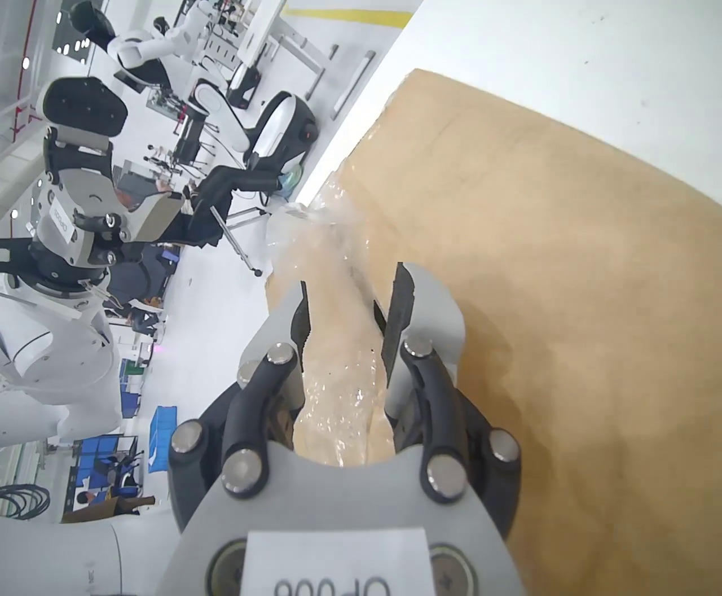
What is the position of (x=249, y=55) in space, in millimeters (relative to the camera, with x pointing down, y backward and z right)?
(-1393, -1547, -616)

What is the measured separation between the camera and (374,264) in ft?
0.56

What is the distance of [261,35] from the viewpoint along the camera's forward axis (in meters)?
1.45

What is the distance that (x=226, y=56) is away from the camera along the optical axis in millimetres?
3779

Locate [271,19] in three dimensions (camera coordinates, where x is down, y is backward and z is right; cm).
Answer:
(-146.2, -137.8, -43.8)

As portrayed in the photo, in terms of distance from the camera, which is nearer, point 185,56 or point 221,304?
point 185,56

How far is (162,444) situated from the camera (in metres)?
2.80

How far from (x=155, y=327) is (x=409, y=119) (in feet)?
19.41

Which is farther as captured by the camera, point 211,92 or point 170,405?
point 170,405

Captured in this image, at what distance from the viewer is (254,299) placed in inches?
87.80

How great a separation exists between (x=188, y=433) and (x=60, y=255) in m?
0.25

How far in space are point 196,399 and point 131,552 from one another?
9.110ft

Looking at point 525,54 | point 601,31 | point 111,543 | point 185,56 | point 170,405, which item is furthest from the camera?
point 170,405

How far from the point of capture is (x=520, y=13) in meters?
0.30

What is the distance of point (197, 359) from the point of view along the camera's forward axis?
296.4cm

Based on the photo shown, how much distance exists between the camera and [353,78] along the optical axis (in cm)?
177.8

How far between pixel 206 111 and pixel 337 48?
3.956 feet

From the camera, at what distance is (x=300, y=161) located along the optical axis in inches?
81.30

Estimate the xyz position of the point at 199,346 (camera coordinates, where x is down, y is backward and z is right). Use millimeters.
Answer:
(657, -2980, -1698)

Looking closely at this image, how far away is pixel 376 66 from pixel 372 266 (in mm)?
2027

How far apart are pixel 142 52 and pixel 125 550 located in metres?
2.07

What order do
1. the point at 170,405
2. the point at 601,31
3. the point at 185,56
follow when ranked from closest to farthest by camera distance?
1. the point at 601,31
2. the point at 185,56
3. the point at 170,405

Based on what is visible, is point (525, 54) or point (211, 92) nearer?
point (525, 54)
